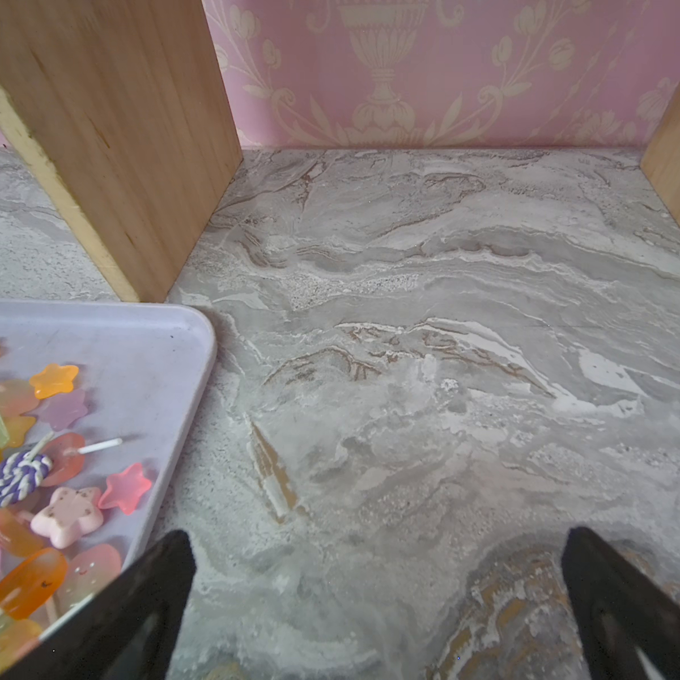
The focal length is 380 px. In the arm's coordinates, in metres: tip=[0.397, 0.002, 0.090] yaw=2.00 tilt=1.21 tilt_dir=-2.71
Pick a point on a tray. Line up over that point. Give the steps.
Tray: pixel (143, 350)
Spot straight below the gripper: (377, 609)
Offset right in the image ≈ -0.139 m
Offset up in the image ≈ 0.119 m
Image right, in the arm's axes = (cos(yaw), sin(yaw)) = (cos(2.00), sin(2.00)) = (-0.416, 0.909)
Image up, in the arm's axes = (-sin(yaw), cos(yaw)) = (-0.909, -0.416)
Move = offset right × image right + offset up × image up = -0.139 × (-0.416, 0.909) + 0.119 × (-0.909, -0.416) = (-0.050, -0.176) m
Goal = tip + move = (0.397, 0.002) + (-0.050, -0.176) = (0.347, -0.174) m
Length of the move = √((-0.050)² + (-0.176)²) = 0.183 m
Lined up before the move (within 0.02 m)? 0.183 ≥ 0.02, so no
